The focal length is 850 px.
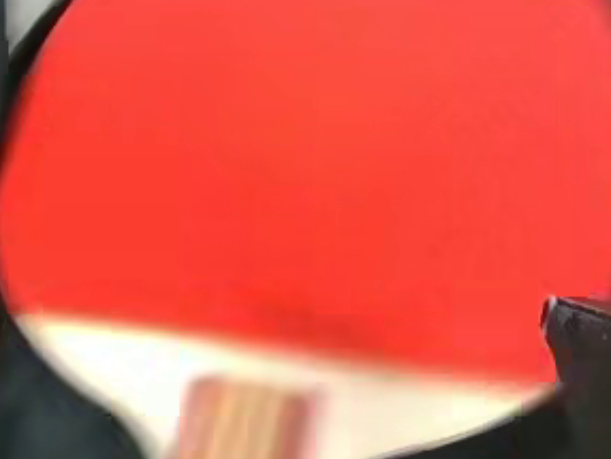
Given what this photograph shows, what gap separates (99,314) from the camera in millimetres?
176

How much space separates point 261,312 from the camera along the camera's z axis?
176 millimetres

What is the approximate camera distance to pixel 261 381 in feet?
0.562

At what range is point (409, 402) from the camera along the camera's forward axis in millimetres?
167

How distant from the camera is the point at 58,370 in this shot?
174 millimetres

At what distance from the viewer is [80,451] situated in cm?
17.2

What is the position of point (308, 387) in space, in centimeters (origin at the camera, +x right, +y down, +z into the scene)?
(0.0, 3.2, 17.0)

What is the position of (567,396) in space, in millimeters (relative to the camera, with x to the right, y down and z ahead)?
(30, 19, 103)

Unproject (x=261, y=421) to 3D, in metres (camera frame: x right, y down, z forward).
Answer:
(-0.009, 0.038, 0.168)

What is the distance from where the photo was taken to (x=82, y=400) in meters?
0.175

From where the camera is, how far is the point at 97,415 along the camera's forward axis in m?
0.174

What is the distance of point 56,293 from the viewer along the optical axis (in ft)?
0.579
